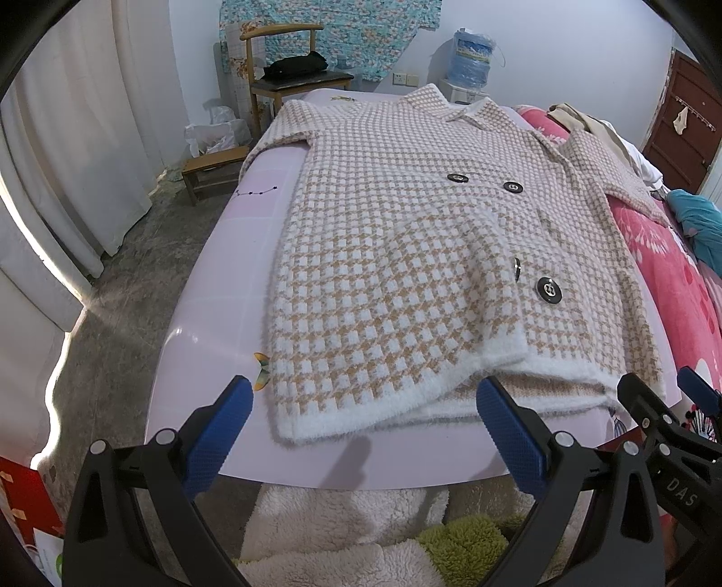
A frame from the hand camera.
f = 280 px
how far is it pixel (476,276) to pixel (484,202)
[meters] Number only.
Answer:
0.111
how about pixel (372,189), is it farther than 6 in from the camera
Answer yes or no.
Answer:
Yes
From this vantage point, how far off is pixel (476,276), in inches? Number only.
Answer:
7.8
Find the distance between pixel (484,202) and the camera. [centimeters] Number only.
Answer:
25.6
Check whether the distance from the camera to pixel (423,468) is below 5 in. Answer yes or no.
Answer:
No
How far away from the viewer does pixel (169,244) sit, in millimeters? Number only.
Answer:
876
